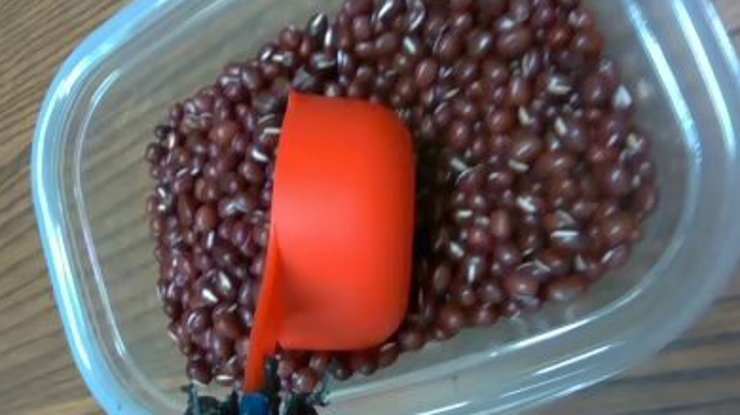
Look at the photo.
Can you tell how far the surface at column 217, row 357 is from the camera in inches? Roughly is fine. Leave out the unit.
7
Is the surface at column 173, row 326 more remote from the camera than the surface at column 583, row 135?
yep
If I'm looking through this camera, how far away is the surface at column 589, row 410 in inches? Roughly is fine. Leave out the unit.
7
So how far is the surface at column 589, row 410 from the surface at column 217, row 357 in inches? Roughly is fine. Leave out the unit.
4
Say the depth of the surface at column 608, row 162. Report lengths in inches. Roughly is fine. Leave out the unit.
6
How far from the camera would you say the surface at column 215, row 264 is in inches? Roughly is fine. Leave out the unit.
7
